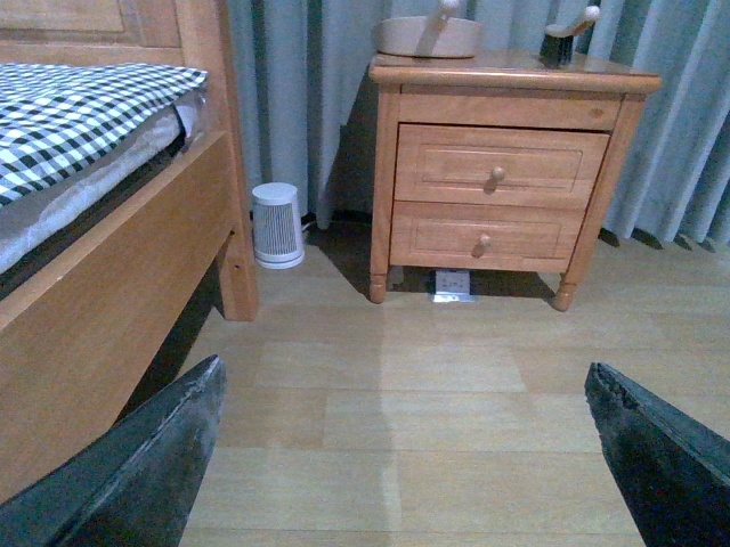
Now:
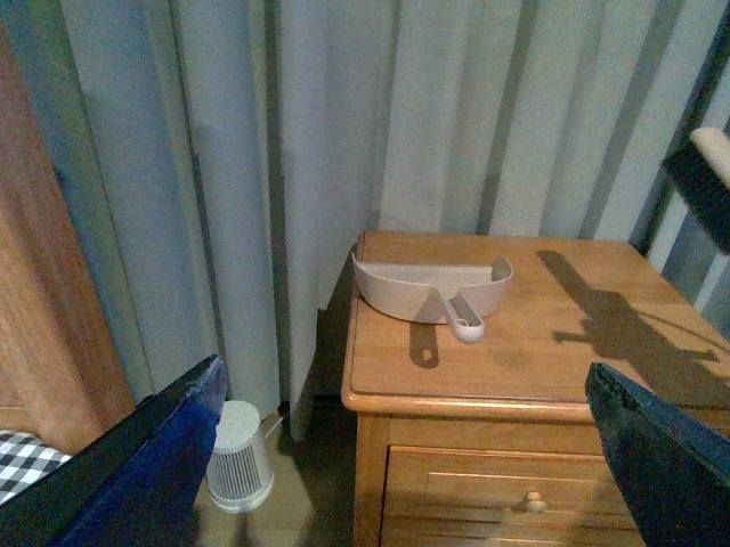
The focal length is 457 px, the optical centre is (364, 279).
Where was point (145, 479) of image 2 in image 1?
on the gripper
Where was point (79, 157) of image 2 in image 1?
hidden
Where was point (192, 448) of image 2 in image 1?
on the gripper
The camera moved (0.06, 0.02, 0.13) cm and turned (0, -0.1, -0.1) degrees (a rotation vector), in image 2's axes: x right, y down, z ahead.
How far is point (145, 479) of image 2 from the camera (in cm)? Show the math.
Same point in image 1: it moves with the camera, so can't triangulate
Depth by eye ≈ 7.2 cm
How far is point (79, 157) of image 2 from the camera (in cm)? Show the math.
Same point in image 1: hidden, so can't triangulate
Depth by eye ≈ 69.8 cm
